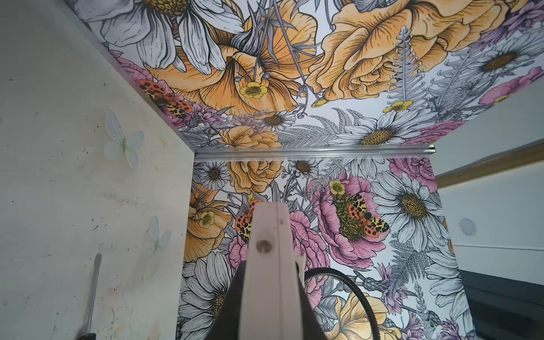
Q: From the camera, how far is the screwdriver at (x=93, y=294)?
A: 29 cm.
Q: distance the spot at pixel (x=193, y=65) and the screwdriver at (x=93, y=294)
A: 40 cm.
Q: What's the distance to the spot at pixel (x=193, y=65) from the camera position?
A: 39 cm.
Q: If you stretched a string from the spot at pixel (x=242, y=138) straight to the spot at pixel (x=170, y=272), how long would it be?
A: 44 cm.
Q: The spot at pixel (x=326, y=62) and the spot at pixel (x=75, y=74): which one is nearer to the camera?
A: The spot at pixel (x=75, y=74).
